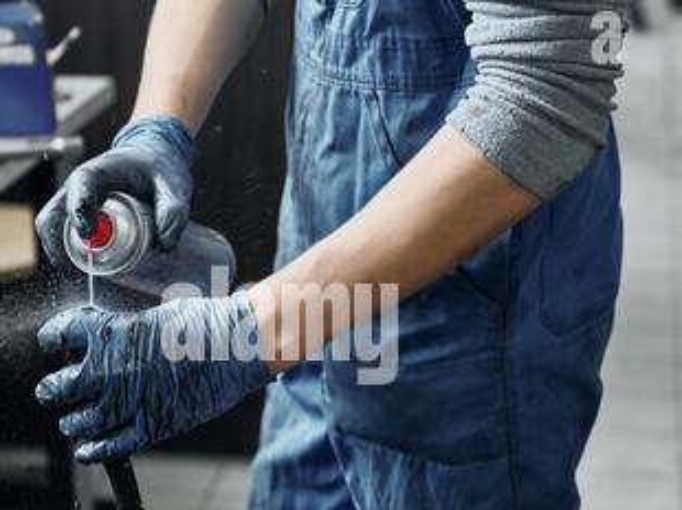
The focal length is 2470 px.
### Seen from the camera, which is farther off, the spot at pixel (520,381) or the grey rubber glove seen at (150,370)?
The spot at pixel (520,381)

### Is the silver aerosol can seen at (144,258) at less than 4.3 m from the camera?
Yes

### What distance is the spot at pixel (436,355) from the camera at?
2.16 m

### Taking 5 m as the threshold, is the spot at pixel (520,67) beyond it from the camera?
No

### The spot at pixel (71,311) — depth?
1.81 m

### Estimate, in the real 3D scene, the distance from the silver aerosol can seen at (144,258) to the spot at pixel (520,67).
0.32 m

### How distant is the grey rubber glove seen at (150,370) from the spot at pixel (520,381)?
0.44 m

